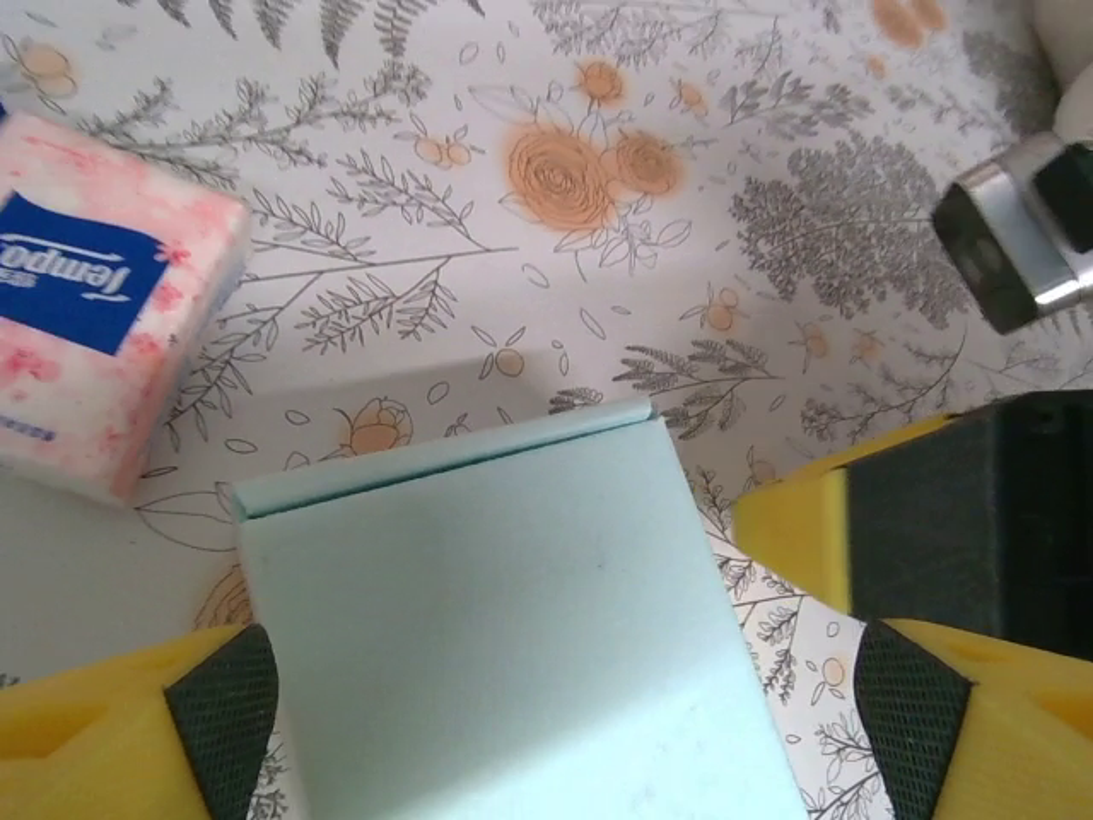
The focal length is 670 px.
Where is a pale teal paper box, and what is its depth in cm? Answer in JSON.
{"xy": [496, 610], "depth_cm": 13.6}
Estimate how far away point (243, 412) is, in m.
0.17
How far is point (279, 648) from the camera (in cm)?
11.9
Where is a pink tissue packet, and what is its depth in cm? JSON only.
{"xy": [123, 255], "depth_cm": 14.3}
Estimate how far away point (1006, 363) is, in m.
0.32
